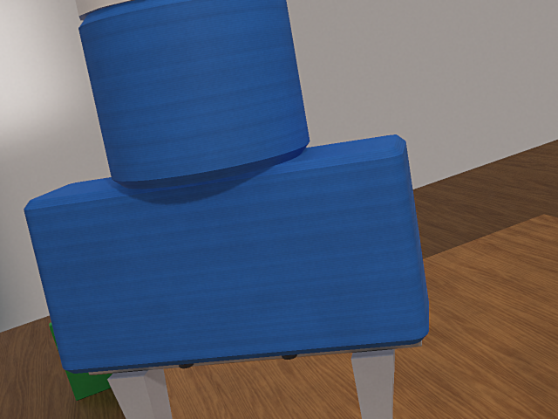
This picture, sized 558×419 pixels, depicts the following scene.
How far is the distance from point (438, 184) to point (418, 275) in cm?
470.8

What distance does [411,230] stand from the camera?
21.3 cm

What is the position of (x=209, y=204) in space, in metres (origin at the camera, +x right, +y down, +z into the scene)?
(-0.020, -0.001, 0.220)

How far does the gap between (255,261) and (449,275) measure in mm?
757

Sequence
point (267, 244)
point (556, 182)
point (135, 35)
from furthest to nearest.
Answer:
point (556, 182), point (267, 244), point (135, 35)

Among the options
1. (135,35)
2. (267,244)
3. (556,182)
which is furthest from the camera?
(556,182)

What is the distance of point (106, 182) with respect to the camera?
248 mm

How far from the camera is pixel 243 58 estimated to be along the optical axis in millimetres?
203

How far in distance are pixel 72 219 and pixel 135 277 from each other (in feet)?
0.086

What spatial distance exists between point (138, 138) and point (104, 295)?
0.056m

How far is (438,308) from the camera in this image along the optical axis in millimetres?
855

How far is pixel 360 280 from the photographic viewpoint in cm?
21.6

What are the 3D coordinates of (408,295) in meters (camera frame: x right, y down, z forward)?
(0.037, 0.025, 0.214)

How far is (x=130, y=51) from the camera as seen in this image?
20.1cm

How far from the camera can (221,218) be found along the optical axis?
22.0cm

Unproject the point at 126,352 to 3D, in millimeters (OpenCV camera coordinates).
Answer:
(-48, 45, 236)

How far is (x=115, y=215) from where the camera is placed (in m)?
0.227

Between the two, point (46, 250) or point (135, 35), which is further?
point (46, 250)

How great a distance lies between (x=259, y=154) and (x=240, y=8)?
1.57 inches

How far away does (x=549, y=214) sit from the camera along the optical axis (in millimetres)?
3709

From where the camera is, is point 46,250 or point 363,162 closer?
point 363,162

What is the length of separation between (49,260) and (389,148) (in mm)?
111
